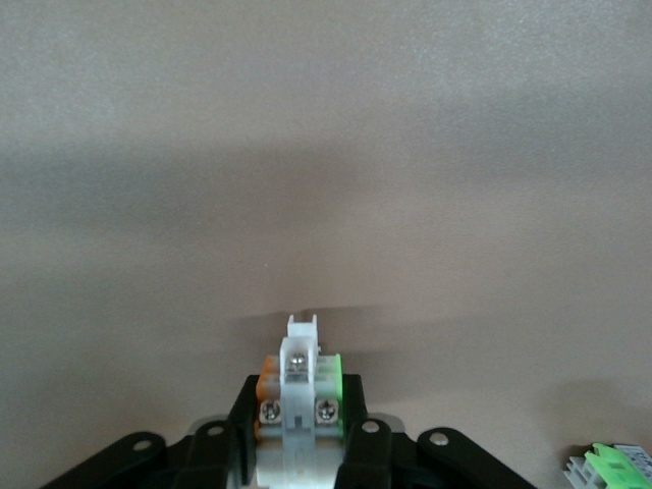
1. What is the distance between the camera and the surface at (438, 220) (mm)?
Around 150 millimeters
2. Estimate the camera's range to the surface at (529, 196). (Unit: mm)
Around 148 millimeters
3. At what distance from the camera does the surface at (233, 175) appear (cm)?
Around 14.2 centimeters
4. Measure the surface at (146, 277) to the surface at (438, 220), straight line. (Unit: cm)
Around 11.6 centimeters
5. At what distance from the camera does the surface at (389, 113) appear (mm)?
Around 136 millimeters
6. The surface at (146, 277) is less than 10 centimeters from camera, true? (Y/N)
N
